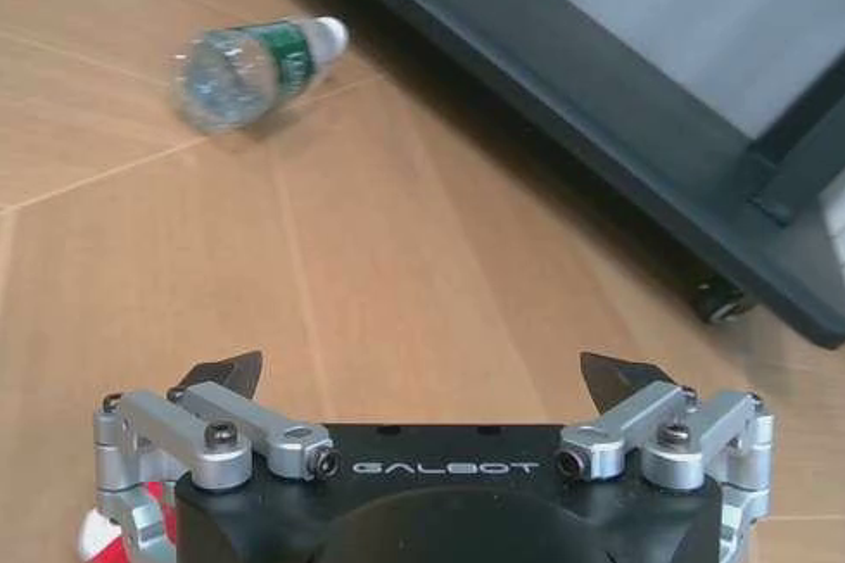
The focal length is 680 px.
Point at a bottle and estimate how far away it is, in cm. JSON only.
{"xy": [242, 71], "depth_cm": 39.3}
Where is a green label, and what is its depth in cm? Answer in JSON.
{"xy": [287, 45], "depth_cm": 42.9}
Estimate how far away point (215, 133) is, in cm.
42.3
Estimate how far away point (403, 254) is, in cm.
43.2
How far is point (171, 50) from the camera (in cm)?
46.8
